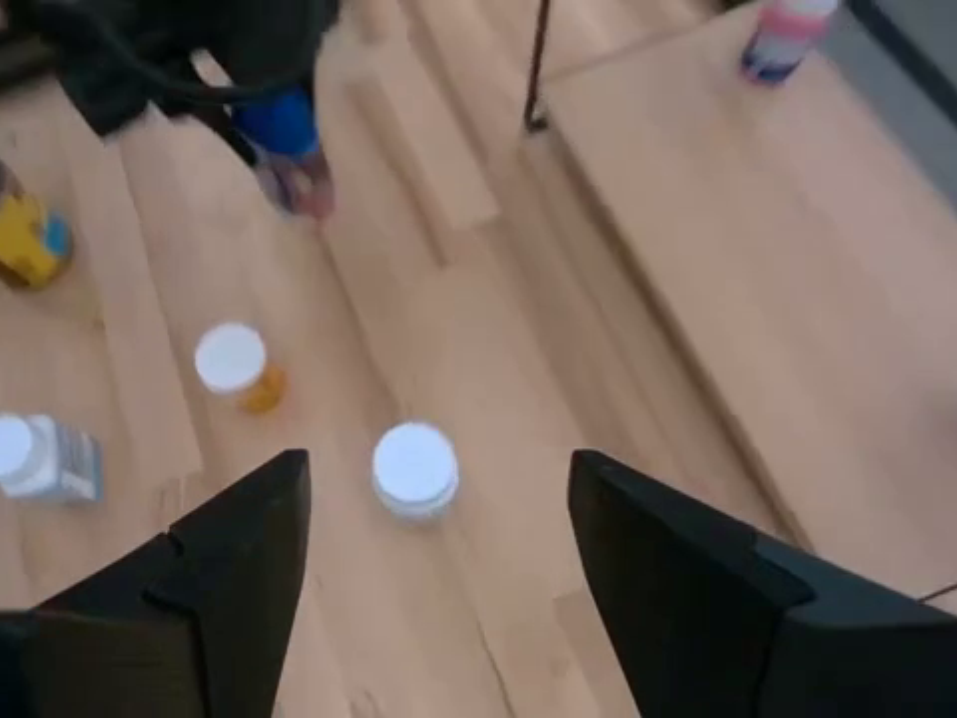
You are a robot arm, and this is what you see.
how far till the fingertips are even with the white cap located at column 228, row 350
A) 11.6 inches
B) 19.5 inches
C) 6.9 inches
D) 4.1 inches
A
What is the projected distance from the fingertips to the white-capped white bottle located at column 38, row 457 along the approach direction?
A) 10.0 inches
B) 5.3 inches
A
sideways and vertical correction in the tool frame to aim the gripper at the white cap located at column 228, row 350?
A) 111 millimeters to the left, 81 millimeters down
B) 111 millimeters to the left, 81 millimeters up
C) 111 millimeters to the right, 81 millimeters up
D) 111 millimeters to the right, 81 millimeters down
A
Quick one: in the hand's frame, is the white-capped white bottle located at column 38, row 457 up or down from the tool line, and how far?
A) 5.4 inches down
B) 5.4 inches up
A
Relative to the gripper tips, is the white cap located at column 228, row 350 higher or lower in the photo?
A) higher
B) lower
A
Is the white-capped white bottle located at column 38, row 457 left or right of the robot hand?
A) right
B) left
B
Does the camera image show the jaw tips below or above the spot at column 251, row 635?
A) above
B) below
A
